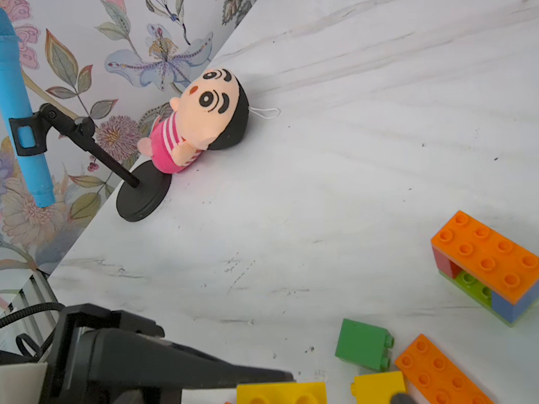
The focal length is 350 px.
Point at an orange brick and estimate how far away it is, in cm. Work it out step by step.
Pixel: (456, 397)
Edges: (429, 401), (460, 370)
Span in pixels = sqrt((460 - 429)**2 + (401 - 370)**2) = 44 px
True span ~ 3.1 cm
Depth = focal length * true span / span in pixels = 350 * 3.1 / 44 = 24.7 cm
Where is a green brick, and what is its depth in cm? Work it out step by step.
Pixel: (366, 343)
Edges: (338, 339), (388, 351)
Span in pixels = sqrt((388 - 338)**2 + (351 - 339)**2) = 51 px
True span ~ 4.1 cm
Depth = focal length * true span / span in pixels = 350 * 4.1 / 51 = 28.1 cm
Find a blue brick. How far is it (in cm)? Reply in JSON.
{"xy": [504, 308], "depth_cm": 23.8}
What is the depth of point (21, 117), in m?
0.441
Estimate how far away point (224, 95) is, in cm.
47.3
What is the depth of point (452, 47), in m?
0.412
